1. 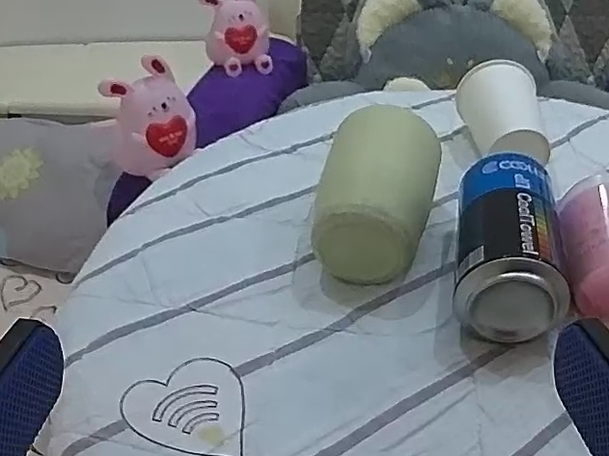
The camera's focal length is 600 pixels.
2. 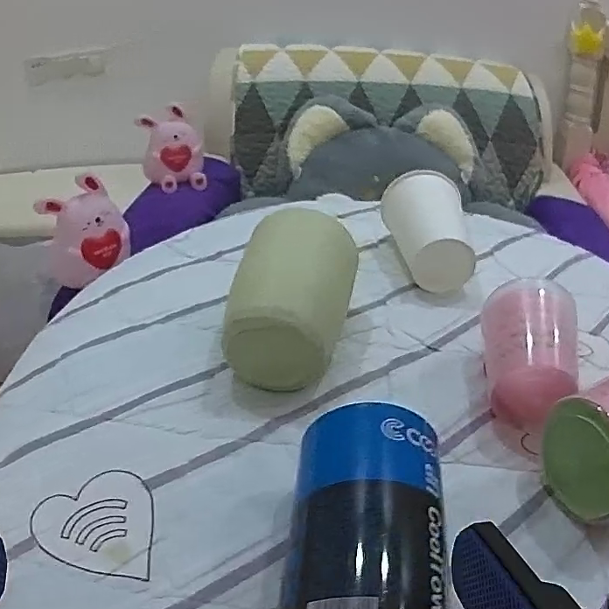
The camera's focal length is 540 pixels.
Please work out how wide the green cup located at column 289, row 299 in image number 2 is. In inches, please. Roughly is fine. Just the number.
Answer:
3
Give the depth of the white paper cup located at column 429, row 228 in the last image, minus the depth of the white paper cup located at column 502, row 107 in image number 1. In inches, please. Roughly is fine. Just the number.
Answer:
-3
